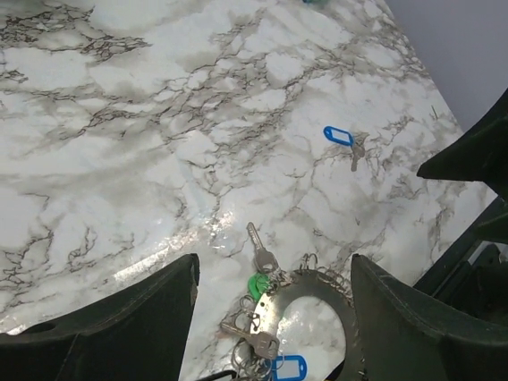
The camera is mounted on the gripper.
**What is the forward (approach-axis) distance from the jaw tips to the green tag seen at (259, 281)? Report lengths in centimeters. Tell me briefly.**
8.4 centimeters forward.

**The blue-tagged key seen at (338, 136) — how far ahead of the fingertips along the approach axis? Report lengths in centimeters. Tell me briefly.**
30.3 centimeters forward.

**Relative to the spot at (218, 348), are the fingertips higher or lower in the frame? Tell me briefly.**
The fingertips are higher in the frame.

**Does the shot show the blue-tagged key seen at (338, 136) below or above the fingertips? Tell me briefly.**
In the shot, the blue-tagged key seen at (338, 136) is above the fingertips.

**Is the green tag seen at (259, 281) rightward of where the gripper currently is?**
no

